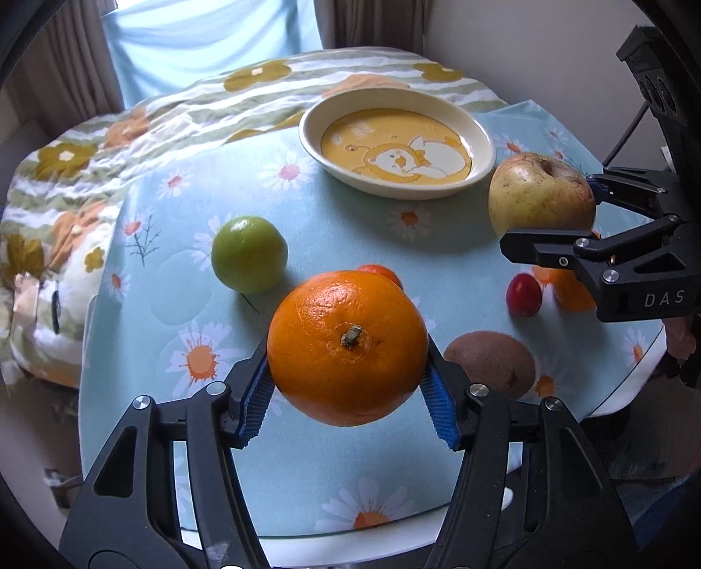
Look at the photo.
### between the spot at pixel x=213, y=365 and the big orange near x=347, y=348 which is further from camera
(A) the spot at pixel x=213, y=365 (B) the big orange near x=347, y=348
(A)

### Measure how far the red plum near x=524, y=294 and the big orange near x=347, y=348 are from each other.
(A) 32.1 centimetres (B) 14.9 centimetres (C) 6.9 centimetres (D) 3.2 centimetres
(B)

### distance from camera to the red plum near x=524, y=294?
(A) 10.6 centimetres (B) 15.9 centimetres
(B)

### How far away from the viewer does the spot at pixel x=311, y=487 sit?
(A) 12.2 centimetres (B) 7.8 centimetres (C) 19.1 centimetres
(A)

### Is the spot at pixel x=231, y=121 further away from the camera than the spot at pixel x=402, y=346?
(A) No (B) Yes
(B)

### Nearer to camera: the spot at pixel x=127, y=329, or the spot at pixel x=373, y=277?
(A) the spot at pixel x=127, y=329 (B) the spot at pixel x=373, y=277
(B)

